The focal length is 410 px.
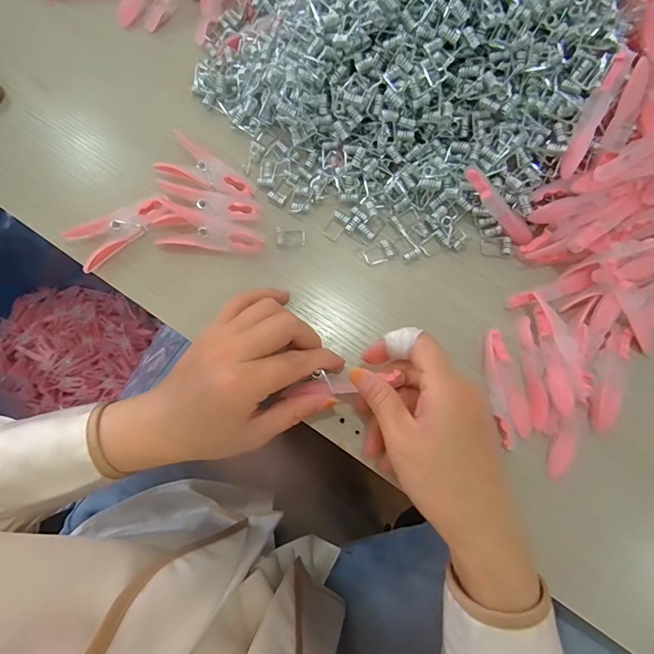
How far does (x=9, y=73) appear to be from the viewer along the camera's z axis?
16.07 inches

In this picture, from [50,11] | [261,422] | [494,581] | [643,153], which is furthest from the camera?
[50,11]

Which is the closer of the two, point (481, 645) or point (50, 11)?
point (481, 645)

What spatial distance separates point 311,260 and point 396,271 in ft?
0.219

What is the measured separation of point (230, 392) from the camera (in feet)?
0.779

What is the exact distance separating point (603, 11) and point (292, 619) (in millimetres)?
466

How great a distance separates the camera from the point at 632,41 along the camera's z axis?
288mm

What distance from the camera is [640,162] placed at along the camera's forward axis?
0.285m

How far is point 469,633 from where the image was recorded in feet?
0.697

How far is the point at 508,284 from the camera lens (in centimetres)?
31.2

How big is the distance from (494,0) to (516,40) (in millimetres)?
29

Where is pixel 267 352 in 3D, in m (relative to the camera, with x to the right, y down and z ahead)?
(-0.037, 0.016, 0.258)

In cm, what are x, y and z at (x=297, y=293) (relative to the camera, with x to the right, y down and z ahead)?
(-2.2, -2.5, 31.3)

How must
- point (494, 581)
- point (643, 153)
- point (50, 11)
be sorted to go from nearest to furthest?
1. point (494, 581)
2. point (643, 153)
3. point (50, 11)

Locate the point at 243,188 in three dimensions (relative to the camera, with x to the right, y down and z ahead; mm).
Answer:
(-65, -108, 321)

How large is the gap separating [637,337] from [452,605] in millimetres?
232

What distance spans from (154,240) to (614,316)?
13.61 inches

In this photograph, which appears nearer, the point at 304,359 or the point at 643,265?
the point at 304,359

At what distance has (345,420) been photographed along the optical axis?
0.291 m

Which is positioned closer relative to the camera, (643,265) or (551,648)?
(551,648)

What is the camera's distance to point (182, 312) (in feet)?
1.002

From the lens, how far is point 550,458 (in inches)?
11.32

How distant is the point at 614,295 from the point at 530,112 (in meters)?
0.147
